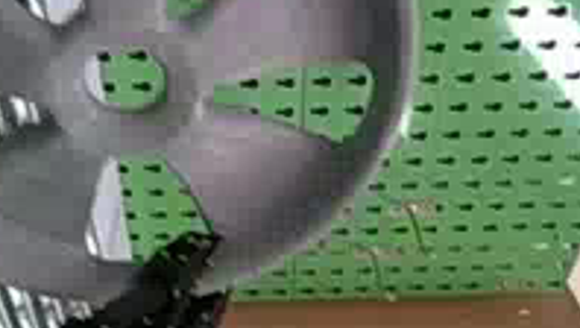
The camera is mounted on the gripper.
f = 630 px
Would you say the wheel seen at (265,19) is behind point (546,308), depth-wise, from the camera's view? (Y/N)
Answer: N
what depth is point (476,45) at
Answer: From the viewpoint of this photo, point (476,45) is 869 millimetres away.
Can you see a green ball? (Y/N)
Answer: N
